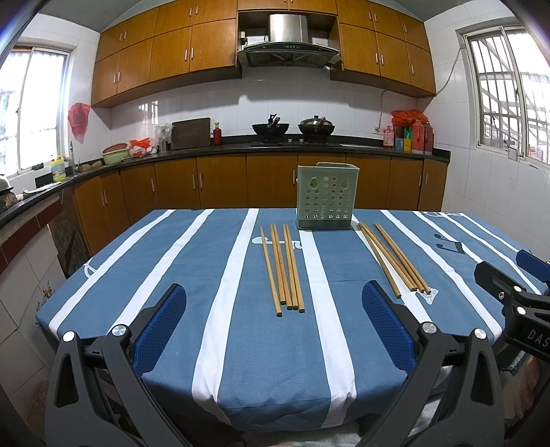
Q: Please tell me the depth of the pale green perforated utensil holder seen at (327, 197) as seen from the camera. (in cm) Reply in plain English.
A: Close to 45.0 cm.
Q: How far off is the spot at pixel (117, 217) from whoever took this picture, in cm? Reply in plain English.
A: It's roughly 144.7 cm from the lens.
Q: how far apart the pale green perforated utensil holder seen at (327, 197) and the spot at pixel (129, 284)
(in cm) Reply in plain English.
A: Straight line: 42.2 cm.
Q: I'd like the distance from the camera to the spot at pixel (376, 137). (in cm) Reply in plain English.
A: That's 198.6 cm.
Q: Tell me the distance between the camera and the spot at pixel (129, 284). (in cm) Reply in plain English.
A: 27.7 cm from the camera.
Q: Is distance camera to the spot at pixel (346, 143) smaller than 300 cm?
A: Yes.
